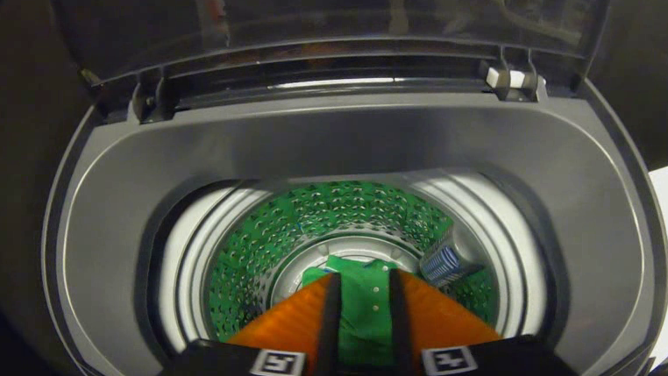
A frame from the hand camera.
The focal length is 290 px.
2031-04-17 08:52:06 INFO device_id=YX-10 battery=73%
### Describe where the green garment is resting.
It is inside the metal drum of an open top-loading washing machine.

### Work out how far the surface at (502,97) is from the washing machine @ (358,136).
7.9 cm

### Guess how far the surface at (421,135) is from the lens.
13.2 cm

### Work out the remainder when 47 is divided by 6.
The remainder is 5, since 6 times 7 is 42.

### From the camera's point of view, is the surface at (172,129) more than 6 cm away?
Yes

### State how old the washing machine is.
Can't tell from the photo.

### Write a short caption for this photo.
Gripper reaching into a top-loading washer

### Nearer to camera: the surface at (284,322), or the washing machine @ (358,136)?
The surface at (284,322)

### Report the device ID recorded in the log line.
The device ID in the log line is YX-10.

